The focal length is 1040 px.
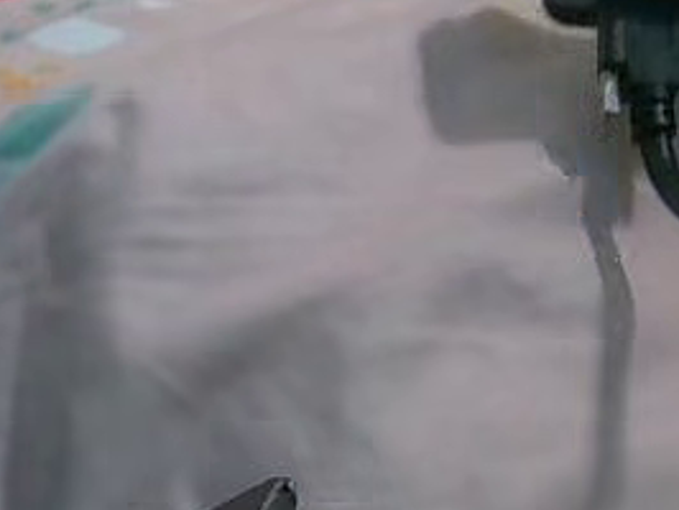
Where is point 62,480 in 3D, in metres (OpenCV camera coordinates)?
(-0.047, 0.039, 0.176)

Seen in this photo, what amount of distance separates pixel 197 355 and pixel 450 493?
0.050 metres

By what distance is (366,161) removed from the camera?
216mm

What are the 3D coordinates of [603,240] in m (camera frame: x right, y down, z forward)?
(0.052, -0.003, 0.204)

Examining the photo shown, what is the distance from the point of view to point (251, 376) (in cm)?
17.7

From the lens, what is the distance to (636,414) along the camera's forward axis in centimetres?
18.3

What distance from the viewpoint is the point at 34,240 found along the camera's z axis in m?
0.206

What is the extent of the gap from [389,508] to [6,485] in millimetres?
69

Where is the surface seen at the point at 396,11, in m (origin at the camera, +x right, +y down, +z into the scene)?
(0.014, -0.057, 0.255)

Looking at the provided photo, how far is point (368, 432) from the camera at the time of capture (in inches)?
6.65

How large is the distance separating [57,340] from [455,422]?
74 mm

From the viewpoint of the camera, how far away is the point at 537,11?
248 millimetres

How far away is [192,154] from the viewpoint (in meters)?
0.212

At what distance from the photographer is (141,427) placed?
0.175 meters

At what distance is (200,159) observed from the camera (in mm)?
211

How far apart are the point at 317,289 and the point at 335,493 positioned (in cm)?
4.0

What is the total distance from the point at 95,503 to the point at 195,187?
0.066 meters
